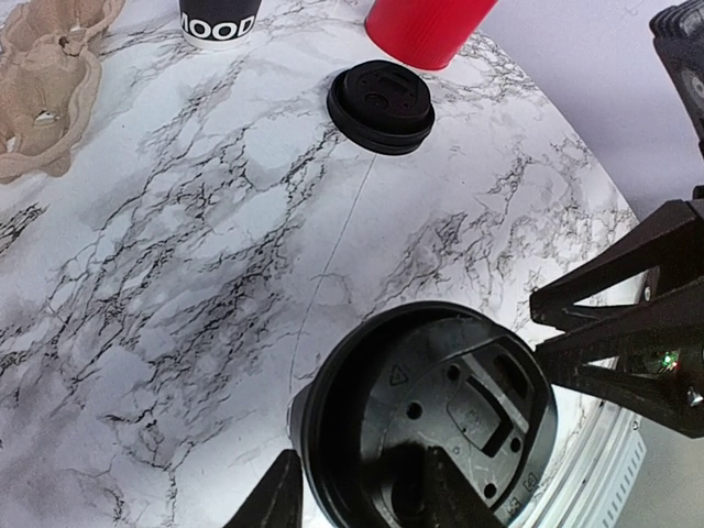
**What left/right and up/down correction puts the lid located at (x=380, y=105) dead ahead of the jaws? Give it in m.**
Right: 0.015 meters, up: 0.092 meters

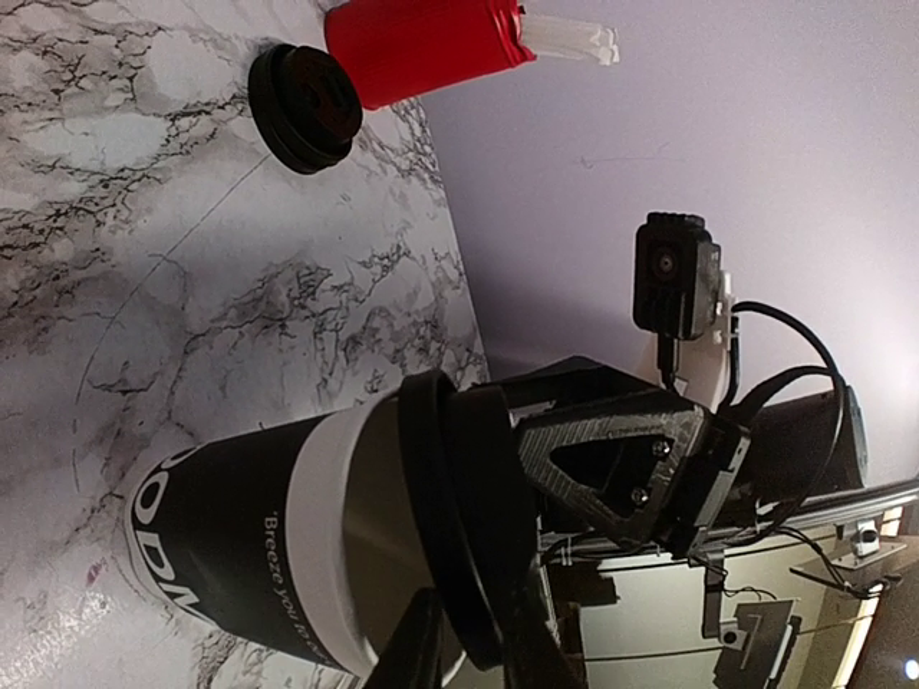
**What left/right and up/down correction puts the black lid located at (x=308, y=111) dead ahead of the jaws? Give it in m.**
Left: 0.094 meters, up: 0.112 meters

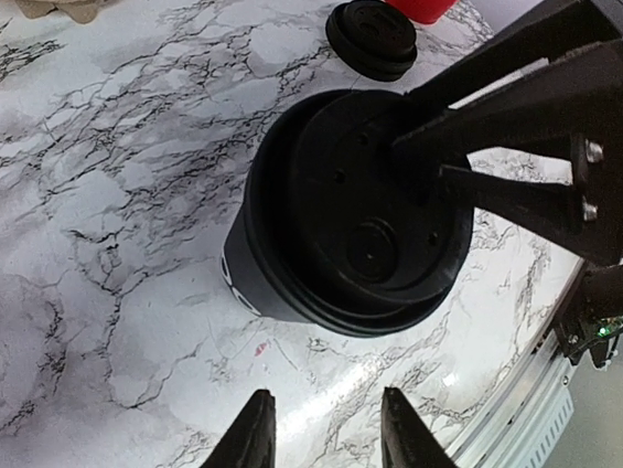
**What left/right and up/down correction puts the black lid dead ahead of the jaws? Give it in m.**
Right: 0.037 meters, up: 0.101 meters

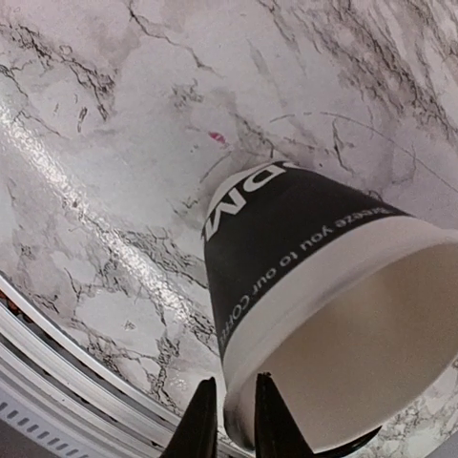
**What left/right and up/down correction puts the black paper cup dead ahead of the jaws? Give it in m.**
Right: 0.016 meters, up: 0.044 meters

